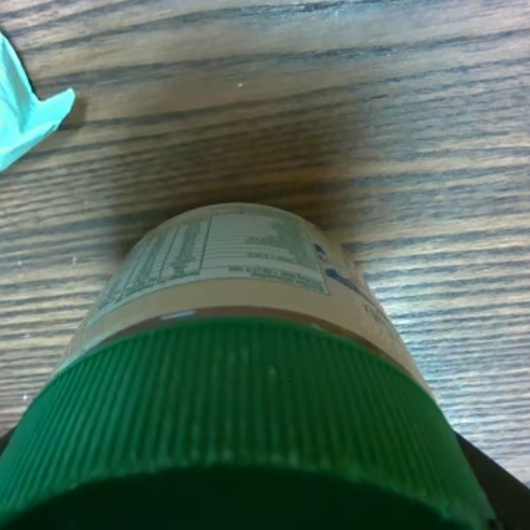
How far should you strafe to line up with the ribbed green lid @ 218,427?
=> 0.002 metres left
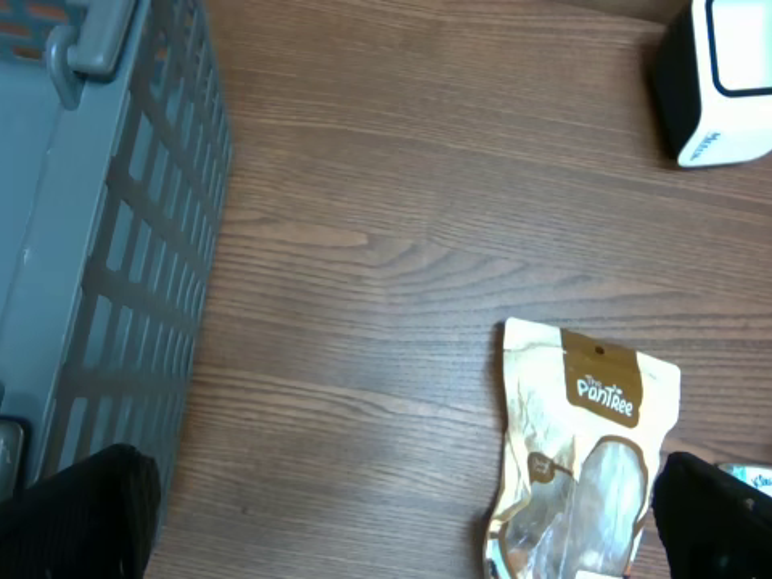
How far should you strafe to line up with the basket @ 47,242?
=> 0.102 metres left
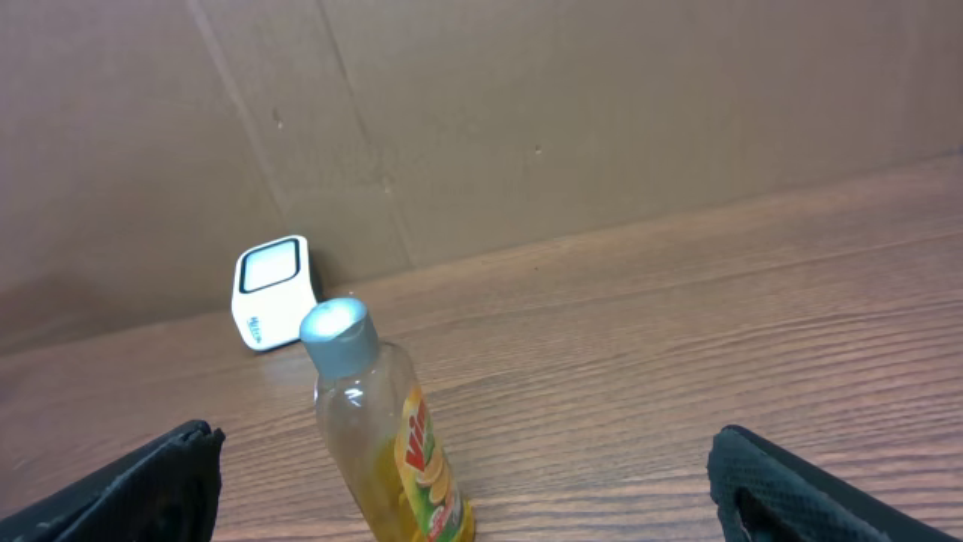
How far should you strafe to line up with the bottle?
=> 0.041 metres left
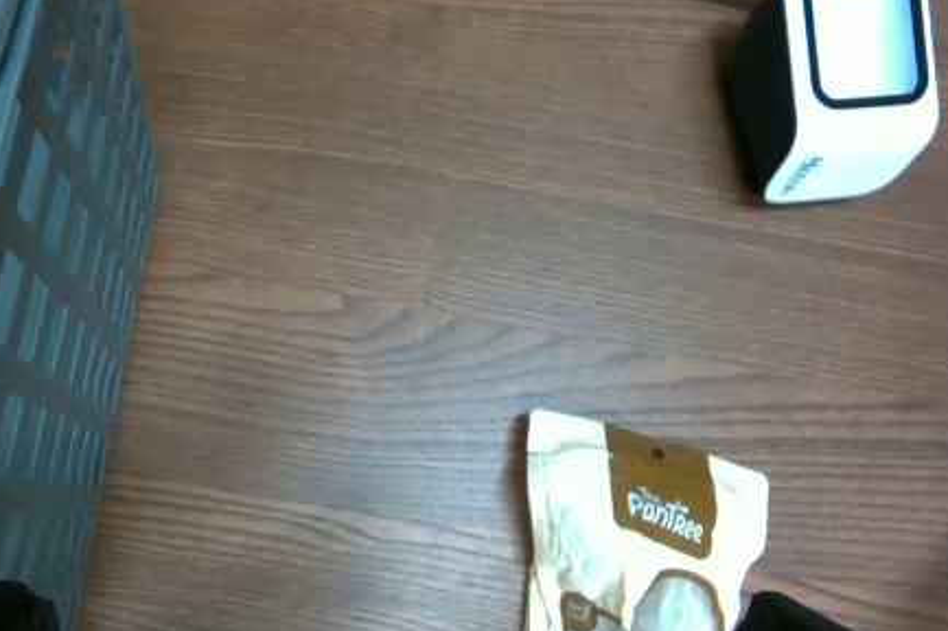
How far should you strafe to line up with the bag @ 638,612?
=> 0.127 metres right
